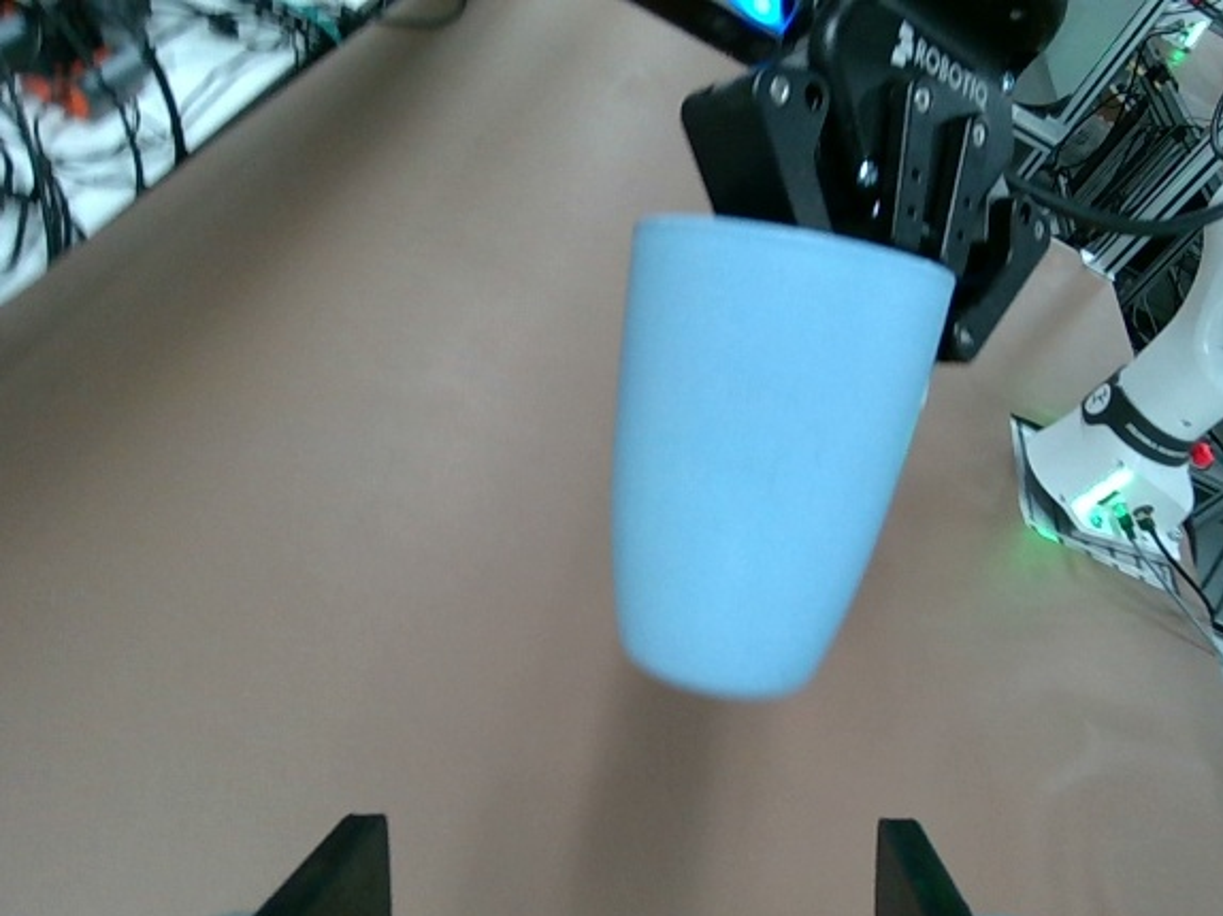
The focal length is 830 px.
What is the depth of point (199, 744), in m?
0.484
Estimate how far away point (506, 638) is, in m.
0.602
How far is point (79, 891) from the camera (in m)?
0.425
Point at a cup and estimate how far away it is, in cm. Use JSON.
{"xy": [778, 350], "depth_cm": 18.2}
